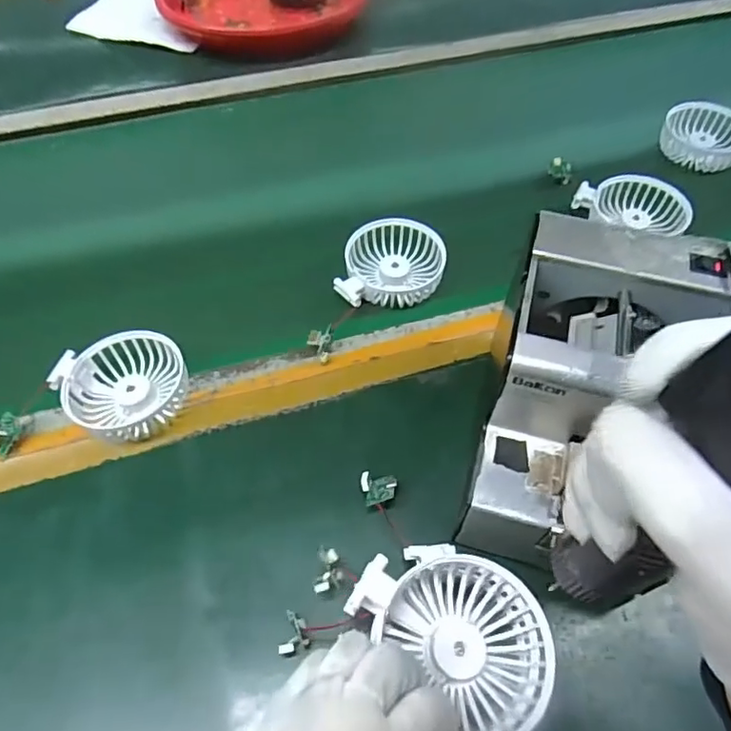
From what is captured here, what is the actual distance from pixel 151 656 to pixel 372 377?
0.808 ft

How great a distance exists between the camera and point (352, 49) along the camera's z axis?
0.775 meters

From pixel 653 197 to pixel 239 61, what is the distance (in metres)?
0.533

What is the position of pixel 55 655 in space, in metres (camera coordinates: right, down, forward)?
(-0.196, 0.183, 0.364)

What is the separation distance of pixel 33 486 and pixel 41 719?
0.154m

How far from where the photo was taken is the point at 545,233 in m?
0.350

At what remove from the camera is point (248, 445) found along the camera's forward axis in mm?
437

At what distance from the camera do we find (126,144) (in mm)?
677

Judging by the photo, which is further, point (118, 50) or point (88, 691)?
point (118, 50)

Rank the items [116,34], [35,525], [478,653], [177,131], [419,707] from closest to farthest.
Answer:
[419,707]
[478,653]
[35,525]
[177,131]
[116,34]

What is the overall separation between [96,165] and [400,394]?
0.478 m

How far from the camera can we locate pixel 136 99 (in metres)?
0.689

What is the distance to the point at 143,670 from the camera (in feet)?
1.182

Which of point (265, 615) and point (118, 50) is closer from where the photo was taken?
point (265, 615)

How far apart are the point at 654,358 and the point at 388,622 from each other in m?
0.220

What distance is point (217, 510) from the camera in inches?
16.36

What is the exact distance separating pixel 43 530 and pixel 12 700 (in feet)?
0.344

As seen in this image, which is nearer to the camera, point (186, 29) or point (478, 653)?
point (478, 653)

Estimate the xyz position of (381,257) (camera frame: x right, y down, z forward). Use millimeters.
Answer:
(14, -98, 523)

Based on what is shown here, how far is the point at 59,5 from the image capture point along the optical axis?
0.813m

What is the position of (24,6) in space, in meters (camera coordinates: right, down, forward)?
(-0.475, -0.501, 0.803)

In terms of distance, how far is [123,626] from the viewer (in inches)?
14.79

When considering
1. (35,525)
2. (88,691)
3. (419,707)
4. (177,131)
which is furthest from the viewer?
(177,131)
